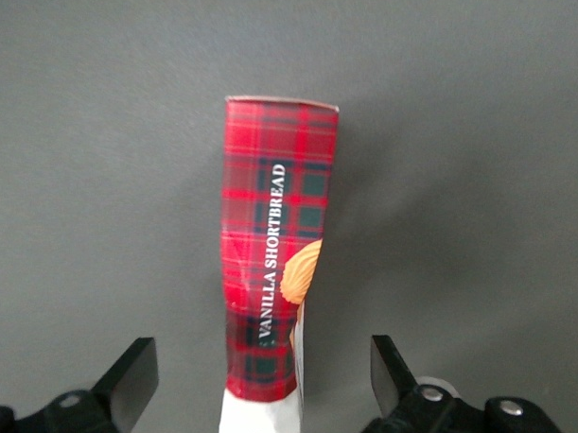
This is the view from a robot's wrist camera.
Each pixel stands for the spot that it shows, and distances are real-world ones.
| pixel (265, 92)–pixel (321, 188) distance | 112 mm |
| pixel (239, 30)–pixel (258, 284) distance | 155 mm |
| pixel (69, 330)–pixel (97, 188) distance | 106 mm |
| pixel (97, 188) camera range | 233 mm |
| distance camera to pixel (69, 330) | 256 mm |
